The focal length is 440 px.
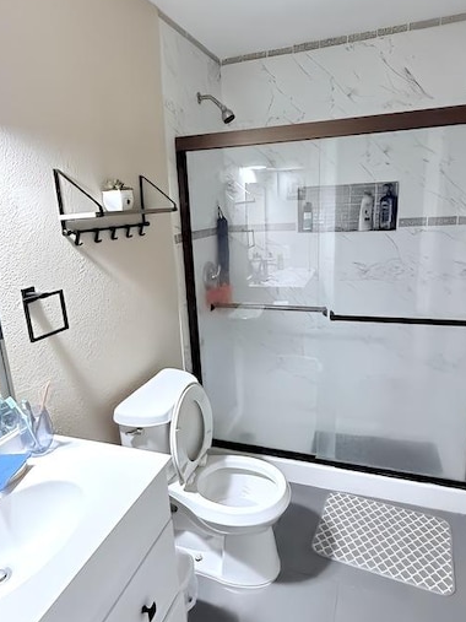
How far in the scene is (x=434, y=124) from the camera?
1.84 meters

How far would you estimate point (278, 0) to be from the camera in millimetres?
1859

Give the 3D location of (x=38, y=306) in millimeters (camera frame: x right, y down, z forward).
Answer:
(-607, -14, 1344)

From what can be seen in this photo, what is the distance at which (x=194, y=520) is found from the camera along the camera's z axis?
1.76 metres

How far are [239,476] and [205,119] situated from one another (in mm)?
1841

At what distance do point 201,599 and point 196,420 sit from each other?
698mm

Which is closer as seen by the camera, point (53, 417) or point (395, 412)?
point (53, 417)

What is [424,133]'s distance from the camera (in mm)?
2045

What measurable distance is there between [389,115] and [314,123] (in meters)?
0.31

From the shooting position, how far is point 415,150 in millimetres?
2125

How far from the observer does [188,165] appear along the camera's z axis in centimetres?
217

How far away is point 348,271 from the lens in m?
2.38

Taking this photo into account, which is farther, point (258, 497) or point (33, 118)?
point (258, 497)

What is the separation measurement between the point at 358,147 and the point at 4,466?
78.9 inches

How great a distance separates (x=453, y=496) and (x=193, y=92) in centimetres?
236

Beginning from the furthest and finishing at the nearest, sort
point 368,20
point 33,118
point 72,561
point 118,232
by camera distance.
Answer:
point 368,20 > point 118,232 > point 33,118 > point 72,561

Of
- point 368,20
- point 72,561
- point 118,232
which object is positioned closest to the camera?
point 72,561

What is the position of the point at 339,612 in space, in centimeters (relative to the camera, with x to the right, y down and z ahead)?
(40, 114, 164)

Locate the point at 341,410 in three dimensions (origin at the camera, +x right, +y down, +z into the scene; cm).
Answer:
(61, 56, 248)

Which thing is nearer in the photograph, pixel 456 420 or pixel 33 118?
pixel 33 118

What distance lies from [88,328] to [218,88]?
1692mm

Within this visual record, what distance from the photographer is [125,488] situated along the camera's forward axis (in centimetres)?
106

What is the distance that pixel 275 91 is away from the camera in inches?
96.4
